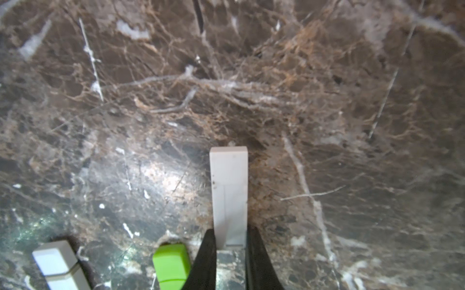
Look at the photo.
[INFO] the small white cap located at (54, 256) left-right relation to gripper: Left.
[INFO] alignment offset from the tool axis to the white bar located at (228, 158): Left: 0 centimetres, up: 5 centimetres.
